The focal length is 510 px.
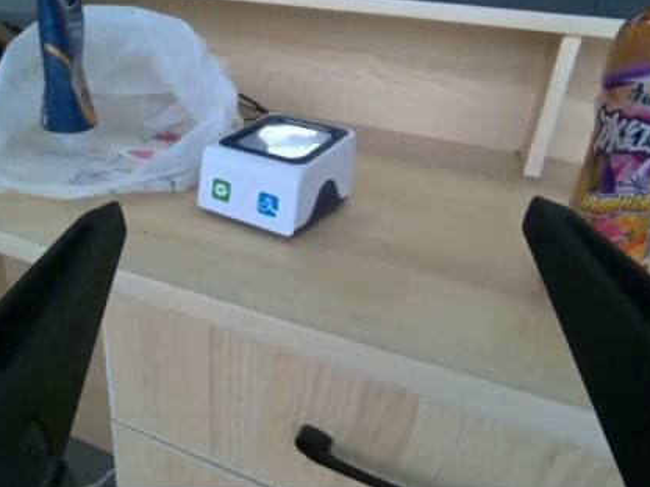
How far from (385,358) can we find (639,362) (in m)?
0.23

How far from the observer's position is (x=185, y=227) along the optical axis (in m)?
0.42

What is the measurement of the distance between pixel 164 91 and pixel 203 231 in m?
0.34

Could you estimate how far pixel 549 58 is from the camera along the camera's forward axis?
2.051 feet

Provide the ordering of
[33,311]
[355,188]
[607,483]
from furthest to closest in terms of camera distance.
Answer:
[355,188] → [607,483] → [33,311]

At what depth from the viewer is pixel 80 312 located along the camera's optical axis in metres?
0.09

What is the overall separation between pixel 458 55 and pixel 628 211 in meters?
0.42

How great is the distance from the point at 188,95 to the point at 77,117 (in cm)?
14.6

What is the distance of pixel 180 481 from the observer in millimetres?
428

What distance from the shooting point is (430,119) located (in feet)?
2.42

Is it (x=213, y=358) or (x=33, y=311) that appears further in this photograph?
(x=213, y=358)

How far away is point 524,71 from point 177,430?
23.32 inches

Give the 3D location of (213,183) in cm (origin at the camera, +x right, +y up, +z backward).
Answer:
(-9.5, 5.1, -42.8)

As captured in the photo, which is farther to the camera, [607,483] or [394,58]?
[394,58]

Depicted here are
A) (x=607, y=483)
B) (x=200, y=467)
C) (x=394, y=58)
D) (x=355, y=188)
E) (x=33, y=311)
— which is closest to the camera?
(x=33, y=311)

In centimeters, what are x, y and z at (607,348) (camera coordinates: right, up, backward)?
(5.0, -1.9, -9.3)

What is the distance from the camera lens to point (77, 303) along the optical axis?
89 mm

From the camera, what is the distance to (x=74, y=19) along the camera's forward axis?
493 mm

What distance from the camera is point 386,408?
1.050ft

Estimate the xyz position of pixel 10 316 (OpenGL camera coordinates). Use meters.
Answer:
(-0.052, -0.012, -0.081)

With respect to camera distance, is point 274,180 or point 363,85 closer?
point 274,180

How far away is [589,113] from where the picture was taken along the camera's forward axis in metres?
0.65

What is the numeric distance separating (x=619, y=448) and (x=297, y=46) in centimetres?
74.4
